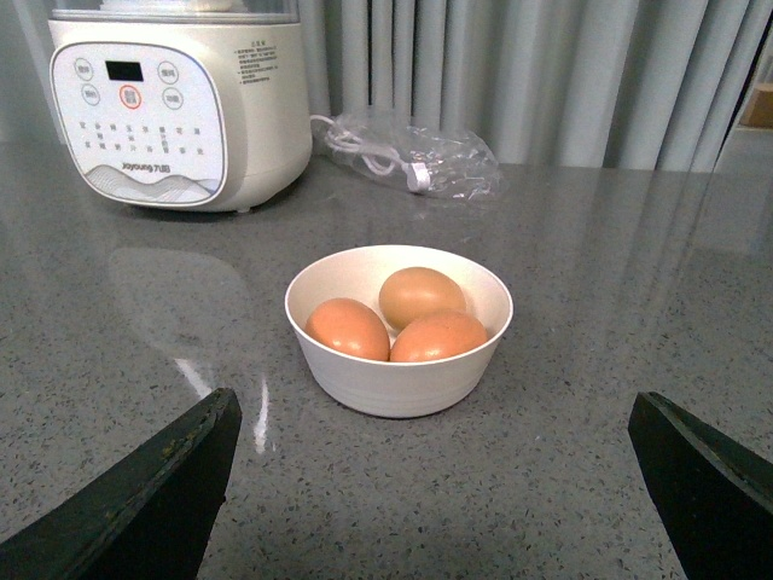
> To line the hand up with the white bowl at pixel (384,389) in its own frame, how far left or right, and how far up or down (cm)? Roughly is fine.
Aligning the claw with the white bowl at pixel (384,389) in the gripper's frame takes 1 centimeter left and 8 centimeters down.
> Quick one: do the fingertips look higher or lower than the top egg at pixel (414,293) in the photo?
In the photo, the fingertips appear lower than the top egg at pixel (414,293).
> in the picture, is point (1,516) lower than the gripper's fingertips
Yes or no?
Yes.
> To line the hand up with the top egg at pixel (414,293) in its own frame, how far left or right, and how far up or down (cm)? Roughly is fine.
The alignment correction needed for the top egg at pixel (414,293) in the end effector's frame is 1 centimeter right and 6 centimeters down.
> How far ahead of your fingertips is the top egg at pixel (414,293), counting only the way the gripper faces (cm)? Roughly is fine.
The remaining forward travel before the fingers are even with the top egg at pixel (414,293) is 16 centimeters.
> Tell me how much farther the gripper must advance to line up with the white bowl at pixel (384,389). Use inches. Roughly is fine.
For the fingertips to be even with the white bowl at pixel (384,389), the arm must advance 4 inches.
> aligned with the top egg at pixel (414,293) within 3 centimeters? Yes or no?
No
